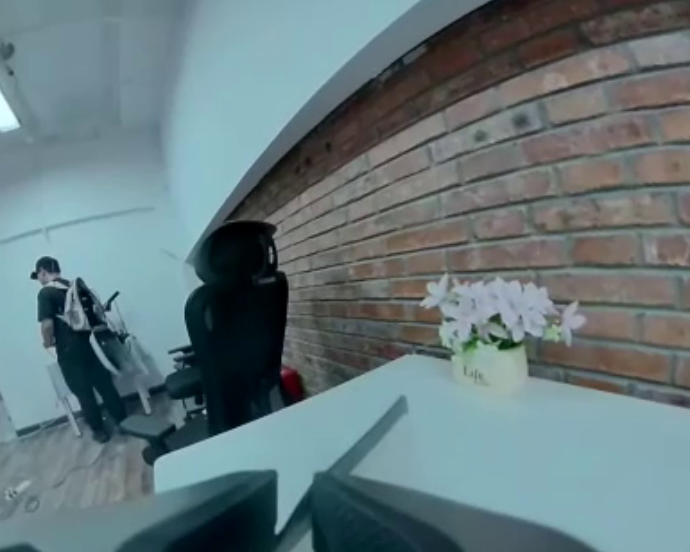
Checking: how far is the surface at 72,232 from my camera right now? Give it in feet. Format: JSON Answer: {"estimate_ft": 7}
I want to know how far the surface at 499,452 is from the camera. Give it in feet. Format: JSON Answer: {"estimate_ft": 1}
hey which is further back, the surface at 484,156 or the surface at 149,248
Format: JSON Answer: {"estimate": "surface at 149,248"}
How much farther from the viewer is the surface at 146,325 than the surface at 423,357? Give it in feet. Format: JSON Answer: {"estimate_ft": 6}
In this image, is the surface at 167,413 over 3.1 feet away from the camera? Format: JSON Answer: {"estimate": true}
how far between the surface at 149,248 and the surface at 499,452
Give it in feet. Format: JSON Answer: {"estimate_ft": 11}
